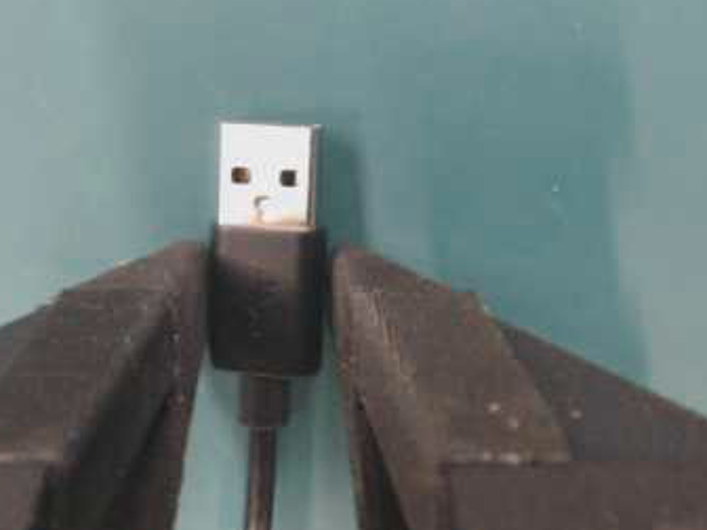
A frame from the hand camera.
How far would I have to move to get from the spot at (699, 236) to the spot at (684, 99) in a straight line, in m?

0.015m or so.

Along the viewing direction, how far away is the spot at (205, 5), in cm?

Estimated at 14.7cm.

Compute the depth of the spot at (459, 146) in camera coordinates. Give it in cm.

15.0cm from the camera.

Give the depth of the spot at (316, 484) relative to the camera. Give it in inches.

I'd say 6.7in.

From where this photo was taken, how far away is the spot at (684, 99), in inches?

About 5.8in.

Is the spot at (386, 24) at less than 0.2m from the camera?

Yes.

